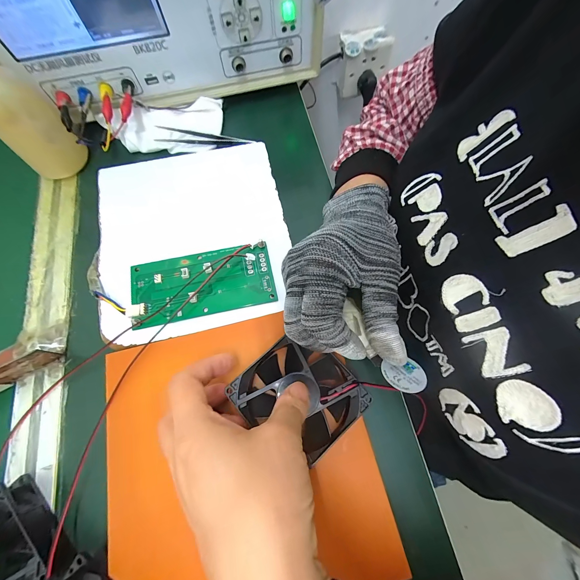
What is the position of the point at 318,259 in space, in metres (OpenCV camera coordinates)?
(0.018, -0.019, 0.161)

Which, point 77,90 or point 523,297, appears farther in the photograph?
point 77,90

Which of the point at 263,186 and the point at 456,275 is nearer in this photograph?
the point at 456,275

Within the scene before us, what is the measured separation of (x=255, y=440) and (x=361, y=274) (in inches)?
4.56

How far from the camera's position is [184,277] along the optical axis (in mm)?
254

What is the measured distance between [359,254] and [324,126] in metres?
0.60

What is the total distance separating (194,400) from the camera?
0.528 ft

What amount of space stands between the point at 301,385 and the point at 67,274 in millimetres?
273

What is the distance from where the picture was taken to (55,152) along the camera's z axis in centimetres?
29.6

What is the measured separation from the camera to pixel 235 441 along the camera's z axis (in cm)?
13.6

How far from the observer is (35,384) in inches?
9.71

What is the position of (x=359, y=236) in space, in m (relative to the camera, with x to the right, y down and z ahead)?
(0.046, -0.036, 0.176)

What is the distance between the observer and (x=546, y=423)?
133 mm

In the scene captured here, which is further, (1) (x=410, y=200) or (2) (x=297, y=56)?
(2) (x=297, y=56)

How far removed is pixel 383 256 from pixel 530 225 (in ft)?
0.25

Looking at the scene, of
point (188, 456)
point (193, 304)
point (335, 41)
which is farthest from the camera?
point (335, 41)

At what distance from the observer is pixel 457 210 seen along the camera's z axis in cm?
16.7

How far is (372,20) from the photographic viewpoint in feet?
1.51

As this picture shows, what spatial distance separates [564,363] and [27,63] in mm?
510

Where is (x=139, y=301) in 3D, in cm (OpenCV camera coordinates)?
(-14.2, 1.1, 25.1)

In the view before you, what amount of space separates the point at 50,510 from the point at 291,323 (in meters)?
0.25

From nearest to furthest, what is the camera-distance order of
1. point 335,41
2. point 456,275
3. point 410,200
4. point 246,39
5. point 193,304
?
point 456,275 < point 410,200 < point 193,304 < point 246,39 < point 335,41

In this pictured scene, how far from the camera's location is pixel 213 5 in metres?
0.27
